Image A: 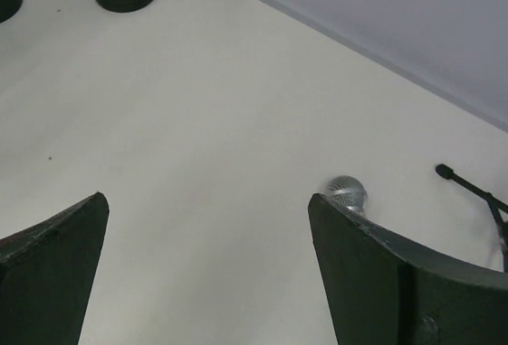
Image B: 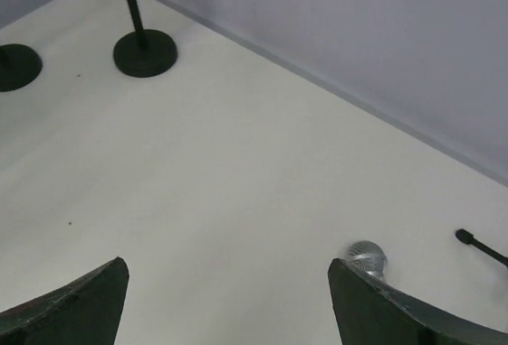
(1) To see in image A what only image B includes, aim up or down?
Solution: up
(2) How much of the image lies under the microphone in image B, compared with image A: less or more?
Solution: less
